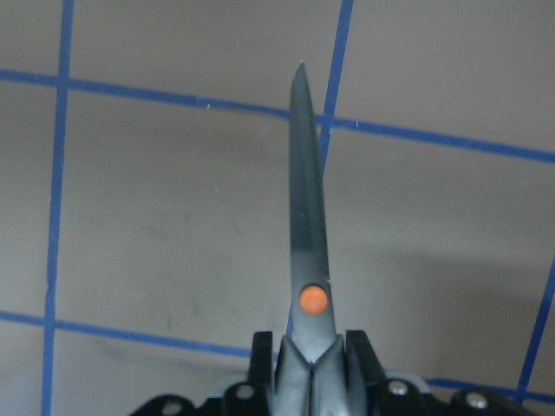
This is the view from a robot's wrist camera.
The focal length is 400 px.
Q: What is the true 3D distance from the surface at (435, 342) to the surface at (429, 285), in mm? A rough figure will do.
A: As the crow flies, the surface at (435, 342) to the surface at (429, 285) is 60 millimetres.
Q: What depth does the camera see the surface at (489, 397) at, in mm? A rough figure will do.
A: In camera coordinates, the surface at (489, 397) has a depth of 104 millimetres.
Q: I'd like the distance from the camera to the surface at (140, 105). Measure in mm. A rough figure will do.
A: The camera sees the surface at (140, 105) at a depth of 361 millimetres.
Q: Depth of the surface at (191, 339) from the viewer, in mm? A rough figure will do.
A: The distance from the camera to the surface at (191, 339) is 400 millimetres.
